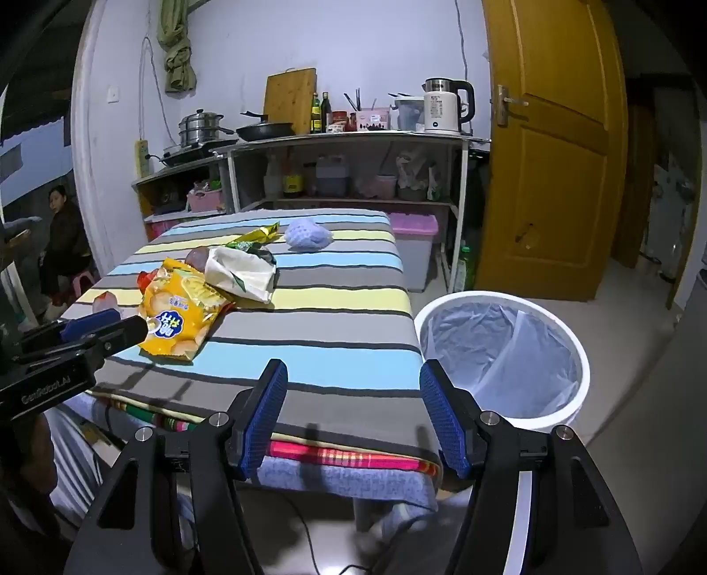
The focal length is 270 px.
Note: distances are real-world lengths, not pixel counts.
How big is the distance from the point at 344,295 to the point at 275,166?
49.72 inches

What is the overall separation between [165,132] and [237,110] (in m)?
0.53

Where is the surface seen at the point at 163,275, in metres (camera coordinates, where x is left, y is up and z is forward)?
(0.224, 0.025, 0.267)

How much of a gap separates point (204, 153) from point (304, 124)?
53.6 centimetres

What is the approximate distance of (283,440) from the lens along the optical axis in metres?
0.15

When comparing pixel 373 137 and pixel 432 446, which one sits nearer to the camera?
pixel 432 446

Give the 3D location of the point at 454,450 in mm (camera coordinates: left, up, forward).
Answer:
(-31, -46, 69)

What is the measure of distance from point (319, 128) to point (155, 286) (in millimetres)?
1323

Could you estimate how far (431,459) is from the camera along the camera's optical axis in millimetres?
150

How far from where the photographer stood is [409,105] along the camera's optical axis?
0.98 meters

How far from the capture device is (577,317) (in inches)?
40.69

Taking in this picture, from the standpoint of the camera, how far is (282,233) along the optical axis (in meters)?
0.51

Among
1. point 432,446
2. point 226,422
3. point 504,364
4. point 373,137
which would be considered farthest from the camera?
point 373,137

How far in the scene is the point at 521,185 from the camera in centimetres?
92.7

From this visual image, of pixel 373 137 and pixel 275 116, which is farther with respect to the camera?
pixel 275 116

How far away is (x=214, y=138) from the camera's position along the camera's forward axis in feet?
3.83

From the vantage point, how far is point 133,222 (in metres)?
1.18
